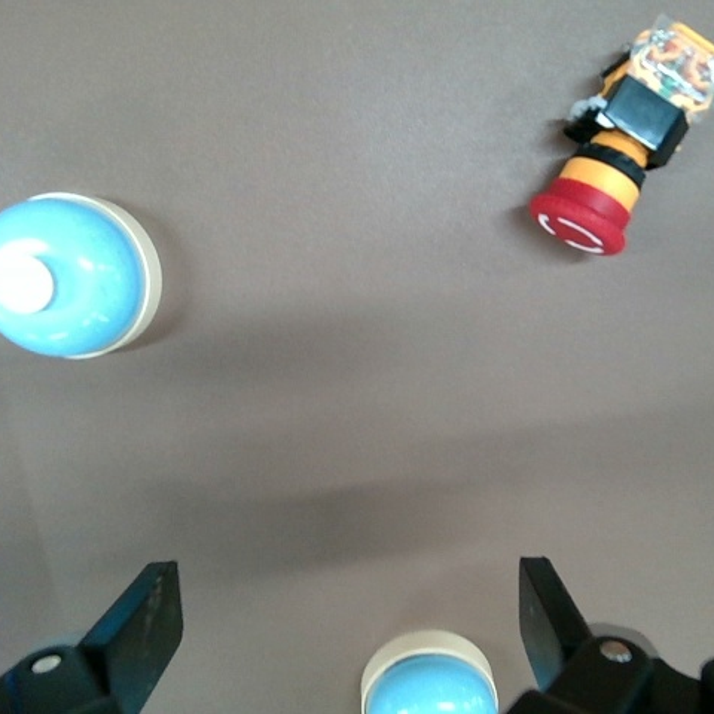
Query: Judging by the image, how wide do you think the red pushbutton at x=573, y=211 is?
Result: 33 millimetres
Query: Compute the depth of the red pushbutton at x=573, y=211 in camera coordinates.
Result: 198 millimetres
